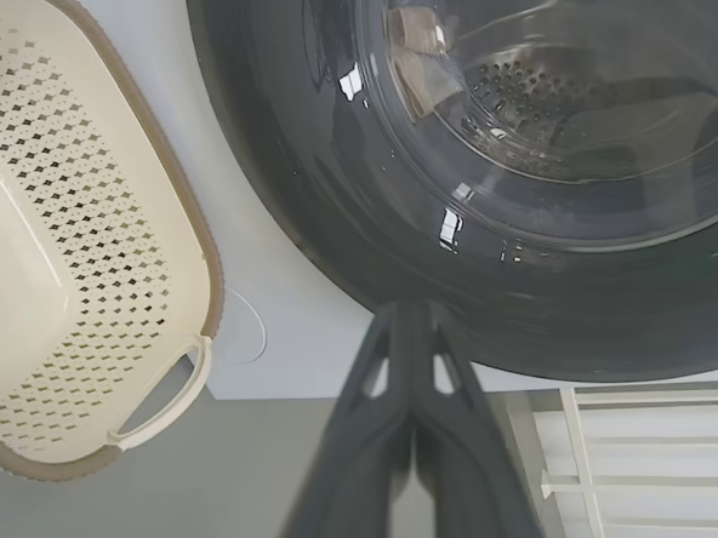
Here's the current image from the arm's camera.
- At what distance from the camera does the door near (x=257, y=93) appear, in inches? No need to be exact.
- 15in
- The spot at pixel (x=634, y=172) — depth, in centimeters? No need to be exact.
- 38cm
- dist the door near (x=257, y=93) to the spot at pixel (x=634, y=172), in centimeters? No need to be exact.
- 26cm
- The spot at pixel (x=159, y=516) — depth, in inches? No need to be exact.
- 23in
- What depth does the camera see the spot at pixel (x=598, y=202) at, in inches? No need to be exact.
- 16in
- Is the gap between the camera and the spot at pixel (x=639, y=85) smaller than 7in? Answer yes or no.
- no
